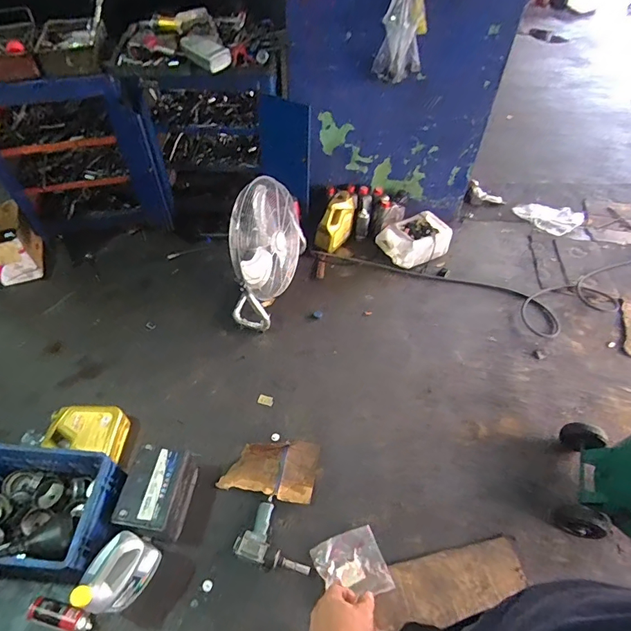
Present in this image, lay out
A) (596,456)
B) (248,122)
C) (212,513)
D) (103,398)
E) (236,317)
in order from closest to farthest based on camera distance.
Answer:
(212,513) < (596,456) < (103,398) < (236,317) < (248,122)

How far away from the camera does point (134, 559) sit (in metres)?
1.123

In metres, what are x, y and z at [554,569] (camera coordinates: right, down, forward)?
(0.795, 0.850, 1.390)

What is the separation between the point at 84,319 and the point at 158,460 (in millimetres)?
1130

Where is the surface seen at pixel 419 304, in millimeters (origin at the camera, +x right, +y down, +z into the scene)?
(522, -49, 2150)

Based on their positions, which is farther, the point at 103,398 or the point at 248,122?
the point at 248,122

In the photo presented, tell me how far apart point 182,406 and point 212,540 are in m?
0.564

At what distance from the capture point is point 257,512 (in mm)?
1434

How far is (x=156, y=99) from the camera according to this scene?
2.167 m

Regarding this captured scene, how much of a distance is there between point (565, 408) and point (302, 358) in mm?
1141

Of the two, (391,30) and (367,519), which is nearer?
(367,519)

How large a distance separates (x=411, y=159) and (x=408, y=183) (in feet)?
0.444

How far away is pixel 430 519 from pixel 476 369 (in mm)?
735

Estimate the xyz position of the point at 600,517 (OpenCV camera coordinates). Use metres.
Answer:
(0.941, 0.670, 1.393)

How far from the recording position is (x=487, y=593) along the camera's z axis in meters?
1.303

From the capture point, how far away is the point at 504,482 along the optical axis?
5.093ft

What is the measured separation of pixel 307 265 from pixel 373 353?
64.2 centimetres

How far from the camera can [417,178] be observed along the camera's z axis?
2406mm

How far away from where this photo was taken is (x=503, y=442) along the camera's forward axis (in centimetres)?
165.5

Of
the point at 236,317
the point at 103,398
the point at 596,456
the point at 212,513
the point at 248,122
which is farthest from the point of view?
the point at 248,122

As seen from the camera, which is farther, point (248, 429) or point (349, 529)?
point (248, 429)

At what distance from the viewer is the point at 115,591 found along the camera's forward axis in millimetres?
1092

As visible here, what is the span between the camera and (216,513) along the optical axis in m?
1.412
